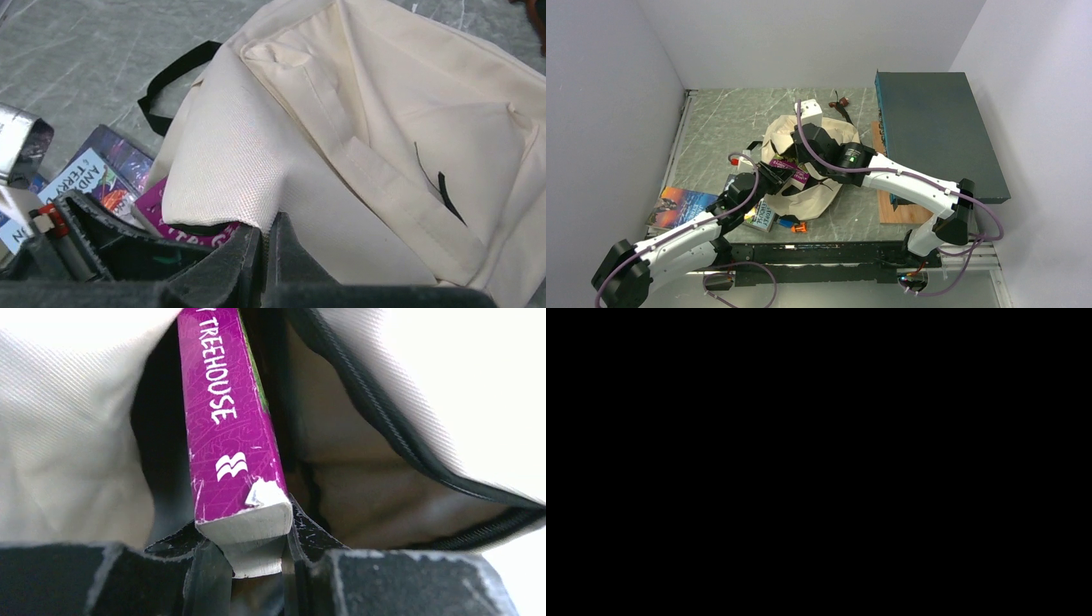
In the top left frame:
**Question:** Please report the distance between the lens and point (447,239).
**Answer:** ~30.6 centimetres

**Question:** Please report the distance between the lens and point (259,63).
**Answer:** ~34.5 centimetres

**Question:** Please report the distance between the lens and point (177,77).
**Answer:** ~48.4 centimetres

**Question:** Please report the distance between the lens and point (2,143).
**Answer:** ~21.1 centimetres

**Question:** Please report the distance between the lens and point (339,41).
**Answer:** ~38.2 centimetres

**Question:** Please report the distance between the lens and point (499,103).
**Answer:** ~34.9 centimetres

